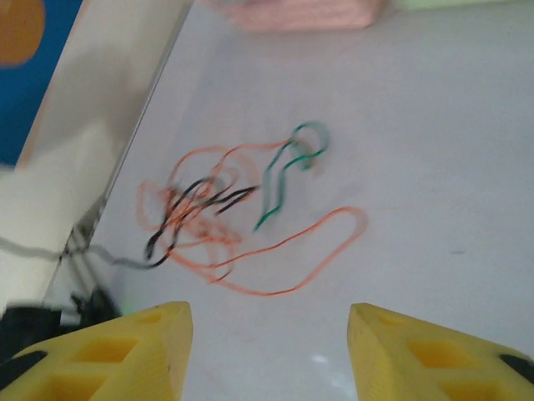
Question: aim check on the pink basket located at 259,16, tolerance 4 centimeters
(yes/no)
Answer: no

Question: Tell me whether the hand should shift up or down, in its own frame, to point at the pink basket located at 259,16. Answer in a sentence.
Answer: To aim directly at the pink basket located at 259,16, the end effector must shift, in its own frame, up.

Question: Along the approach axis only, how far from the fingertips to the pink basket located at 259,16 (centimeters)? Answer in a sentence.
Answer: The forward distance from the fingertips along the gripper's axis to the pink basket located at 259,16 is 31.8 centimeters.

